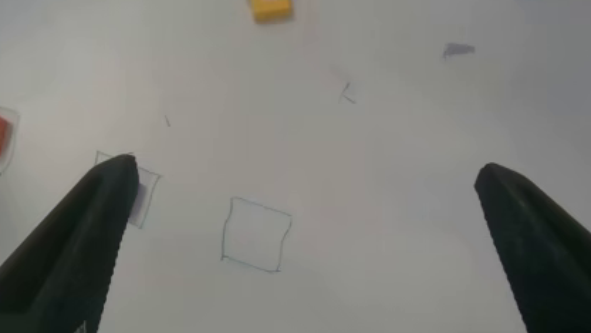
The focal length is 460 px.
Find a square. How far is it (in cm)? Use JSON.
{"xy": [256, 225], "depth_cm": 36.5}
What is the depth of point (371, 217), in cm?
37.3
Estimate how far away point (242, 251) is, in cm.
36.2
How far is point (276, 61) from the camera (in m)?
0.38
